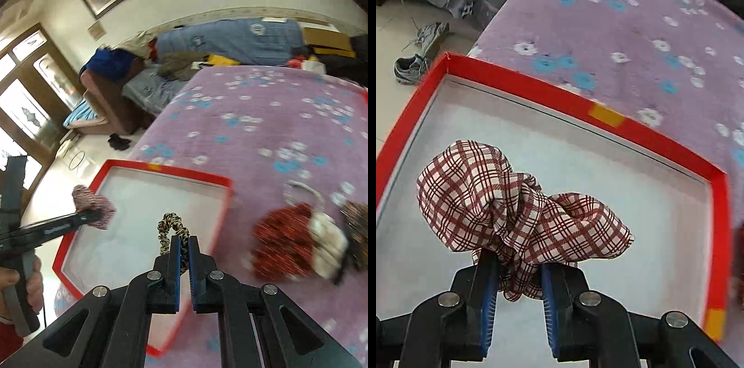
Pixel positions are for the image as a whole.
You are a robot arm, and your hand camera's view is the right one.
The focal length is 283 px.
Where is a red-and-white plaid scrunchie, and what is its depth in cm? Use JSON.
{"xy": [517, 205], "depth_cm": 9.7}
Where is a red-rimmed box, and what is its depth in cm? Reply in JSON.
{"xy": [659, 136], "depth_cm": 20.5}
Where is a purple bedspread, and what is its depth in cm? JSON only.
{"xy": [637, 17], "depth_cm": 31.9}
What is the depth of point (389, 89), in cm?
107.7
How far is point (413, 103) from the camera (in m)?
0.165
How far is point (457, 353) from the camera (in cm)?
6.2
